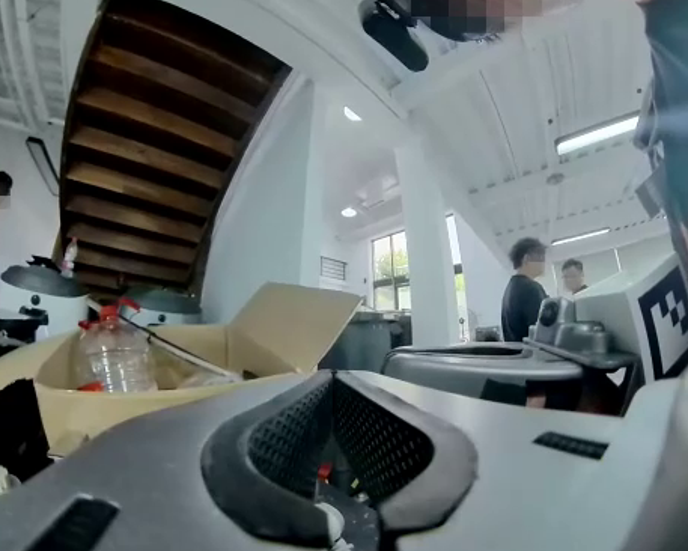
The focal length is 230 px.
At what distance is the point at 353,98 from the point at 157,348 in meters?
1.711

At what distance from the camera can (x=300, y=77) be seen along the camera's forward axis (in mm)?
1308

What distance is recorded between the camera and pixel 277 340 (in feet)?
2.119

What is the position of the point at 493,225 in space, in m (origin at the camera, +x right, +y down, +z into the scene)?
(2.873, -0.929, 3.898)

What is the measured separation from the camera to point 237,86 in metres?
1.114

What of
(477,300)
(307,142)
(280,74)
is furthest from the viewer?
(477,300)

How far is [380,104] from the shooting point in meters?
1.308

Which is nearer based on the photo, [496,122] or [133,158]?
[133,158]

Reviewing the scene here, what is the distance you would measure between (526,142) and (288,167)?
2.500 meters

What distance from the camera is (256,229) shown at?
4.143ft

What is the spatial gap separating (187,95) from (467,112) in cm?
220.5

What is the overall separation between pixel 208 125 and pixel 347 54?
1051mm

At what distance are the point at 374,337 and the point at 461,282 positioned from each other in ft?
21.188

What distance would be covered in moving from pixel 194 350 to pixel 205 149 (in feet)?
4.671

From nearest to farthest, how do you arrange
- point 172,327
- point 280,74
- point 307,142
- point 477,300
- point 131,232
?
point 172,327 < point 307,142 < point 280,74 < point 131,232 < point 477,300

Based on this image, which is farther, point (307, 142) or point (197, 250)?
point (197, 250)

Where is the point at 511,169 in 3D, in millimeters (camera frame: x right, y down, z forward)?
(2081, -1270, 2295)

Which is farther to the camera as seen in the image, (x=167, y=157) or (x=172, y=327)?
(x=167, y=157)

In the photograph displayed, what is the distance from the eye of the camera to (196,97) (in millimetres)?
1002

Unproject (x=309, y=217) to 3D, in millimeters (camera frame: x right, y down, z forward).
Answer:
(-144, -242, 918)

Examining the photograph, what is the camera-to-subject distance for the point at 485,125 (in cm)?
172.4

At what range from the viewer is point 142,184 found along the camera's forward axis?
126.4 cm

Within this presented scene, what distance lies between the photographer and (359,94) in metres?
1.228
